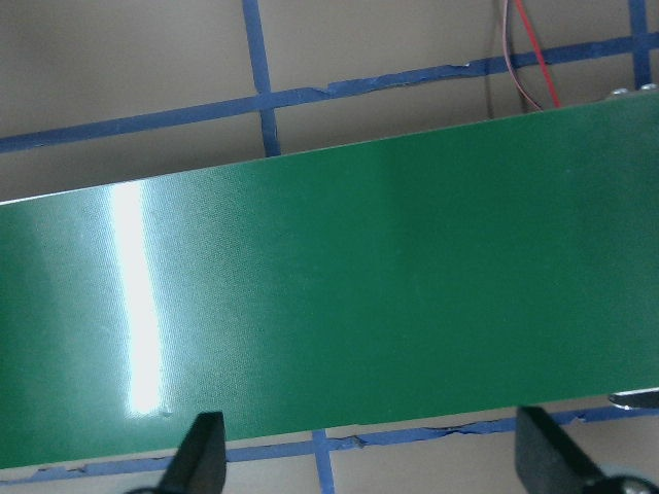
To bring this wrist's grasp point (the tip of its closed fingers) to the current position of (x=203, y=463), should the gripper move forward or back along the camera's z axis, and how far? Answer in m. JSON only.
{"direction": "back", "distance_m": 0.038}

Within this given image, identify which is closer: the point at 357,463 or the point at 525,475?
the point at 525,475

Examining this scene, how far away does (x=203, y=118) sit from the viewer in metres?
0.310

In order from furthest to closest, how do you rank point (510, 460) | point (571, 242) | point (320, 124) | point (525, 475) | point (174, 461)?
1. point (510, 460)
2. point (320, 124)
3. point (571, 242)
4. point (525, 475)
5. point (174, 461)

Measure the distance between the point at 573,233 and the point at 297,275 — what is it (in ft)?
0.467

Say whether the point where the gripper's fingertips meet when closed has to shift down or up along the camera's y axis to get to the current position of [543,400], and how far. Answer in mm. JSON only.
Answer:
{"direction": "down", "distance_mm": 22}

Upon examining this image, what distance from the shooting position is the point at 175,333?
259 millimetres

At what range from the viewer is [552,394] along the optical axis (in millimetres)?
248

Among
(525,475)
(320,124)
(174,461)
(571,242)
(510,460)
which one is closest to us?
(174,461)

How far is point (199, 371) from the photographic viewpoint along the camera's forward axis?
260 millimetres

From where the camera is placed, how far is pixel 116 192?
25.1 centimetres

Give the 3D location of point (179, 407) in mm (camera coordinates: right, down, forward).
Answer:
(-83, 88, 263)

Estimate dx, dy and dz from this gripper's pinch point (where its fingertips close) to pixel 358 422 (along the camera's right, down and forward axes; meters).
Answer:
(0.003, 0.036, 0.096)

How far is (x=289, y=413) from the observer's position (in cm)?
25.9

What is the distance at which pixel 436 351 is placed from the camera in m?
0.251

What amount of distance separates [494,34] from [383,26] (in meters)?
0.069

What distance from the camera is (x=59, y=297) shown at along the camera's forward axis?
260 millimetres

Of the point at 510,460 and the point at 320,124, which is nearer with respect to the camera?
the point at 320,124

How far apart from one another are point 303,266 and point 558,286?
0.131 meters

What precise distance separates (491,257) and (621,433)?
190 mm

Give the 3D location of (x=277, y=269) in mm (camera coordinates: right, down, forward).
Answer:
(-29, 12, 252)

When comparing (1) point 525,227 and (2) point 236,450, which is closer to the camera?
(1) point 525,227

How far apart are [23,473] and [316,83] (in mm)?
359

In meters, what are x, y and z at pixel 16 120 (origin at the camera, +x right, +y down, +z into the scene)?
(-0.209, -0.084, 0.317)

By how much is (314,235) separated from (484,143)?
0.097 meters

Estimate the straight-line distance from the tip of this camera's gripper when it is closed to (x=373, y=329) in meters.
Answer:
0.094

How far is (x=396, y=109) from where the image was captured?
303mm
